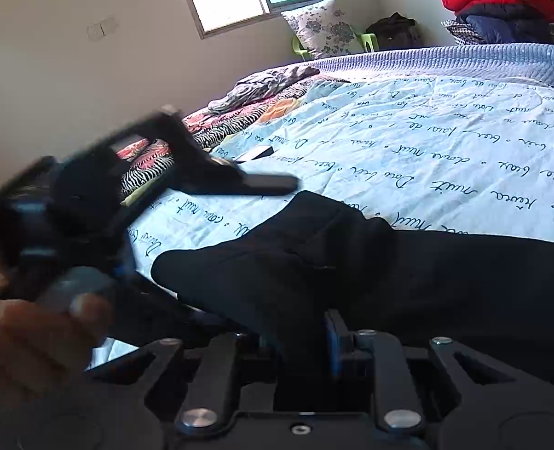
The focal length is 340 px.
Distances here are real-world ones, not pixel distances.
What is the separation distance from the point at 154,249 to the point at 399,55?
44.01 inches

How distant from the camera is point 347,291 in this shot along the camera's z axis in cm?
20.9

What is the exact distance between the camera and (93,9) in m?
1.551

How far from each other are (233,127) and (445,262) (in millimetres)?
779

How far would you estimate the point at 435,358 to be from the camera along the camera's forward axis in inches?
2.94

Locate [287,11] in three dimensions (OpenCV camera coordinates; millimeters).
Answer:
(47, -1600, 2194)

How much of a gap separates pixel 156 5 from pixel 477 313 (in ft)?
7.582

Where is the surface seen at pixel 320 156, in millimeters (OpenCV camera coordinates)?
(58, -93, 452)

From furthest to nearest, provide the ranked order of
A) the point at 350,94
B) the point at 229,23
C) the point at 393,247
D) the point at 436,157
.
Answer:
1. the point at 229,23
2. the point at 350,94
3. the point at 436,157
4. the point at 393,247

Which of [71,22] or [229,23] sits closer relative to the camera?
[71,22]

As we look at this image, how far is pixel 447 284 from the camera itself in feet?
0.623

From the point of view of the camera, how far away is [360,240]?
0.769ft

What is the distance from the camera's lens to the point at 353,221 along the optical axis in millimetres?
254

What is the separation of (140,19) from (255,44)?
2.676 ft

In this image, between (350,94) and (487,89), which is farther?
(350,94)

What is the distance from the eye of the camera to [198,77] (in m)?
2.017

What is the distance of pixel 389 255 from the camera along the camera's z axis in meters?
0.226

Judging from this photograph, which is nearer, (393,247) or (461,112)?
(393,247)

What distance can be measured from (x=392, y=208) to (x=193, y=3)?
7.257 feet

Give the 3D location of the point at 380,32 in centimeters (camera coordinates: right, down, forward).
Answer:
(80.9, -159.1, 238.4)

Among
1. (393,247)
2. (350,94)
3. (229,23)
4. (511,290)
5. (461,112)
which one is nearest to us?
(511,290)

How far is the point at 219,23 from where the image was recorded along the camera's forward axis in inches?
78.18

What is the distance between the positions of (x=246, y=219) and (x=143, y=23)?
6.624ft
